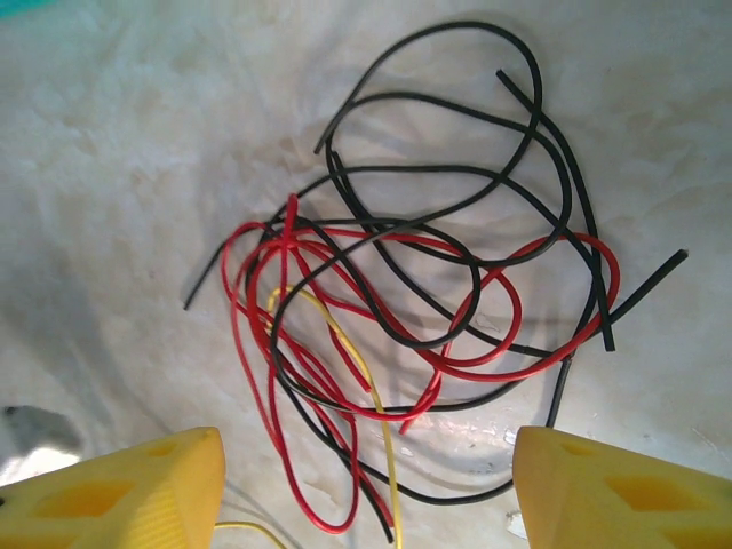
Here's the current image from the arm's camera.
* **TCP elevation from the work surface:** 13 cm
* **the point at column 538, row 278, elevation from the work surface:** 0 cm
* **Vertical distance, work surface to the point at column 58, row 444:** 9 cm
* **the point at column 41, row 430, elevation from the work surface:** 9 cm
